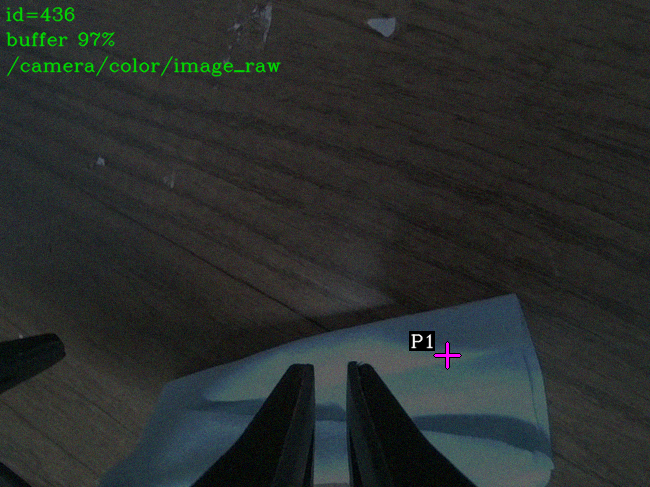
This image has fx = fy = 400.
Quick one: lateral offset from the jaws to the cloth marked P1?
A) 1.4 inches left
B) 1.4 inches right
B

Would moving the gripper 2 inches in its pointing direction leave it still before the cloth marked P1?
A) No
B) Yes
A

